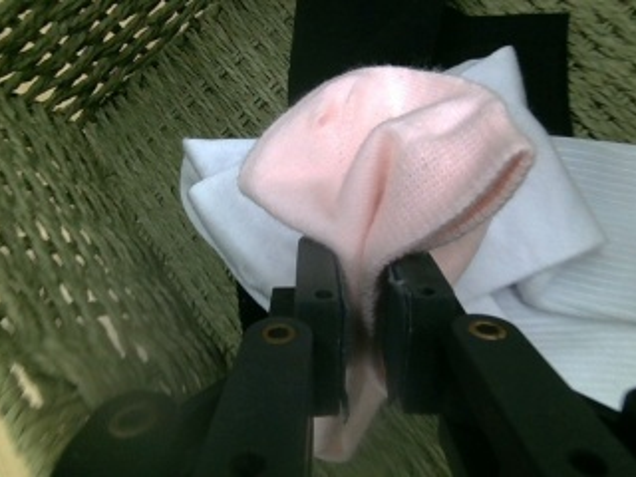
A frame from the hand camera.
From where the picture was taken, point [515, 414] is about 53mm away.
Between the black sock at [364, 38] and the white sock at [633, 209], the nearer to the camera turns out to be the white sock.
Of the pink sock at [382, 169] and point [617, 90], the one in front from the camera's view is the pink sock at [382, 169].
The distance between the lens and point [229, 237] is 157mm.
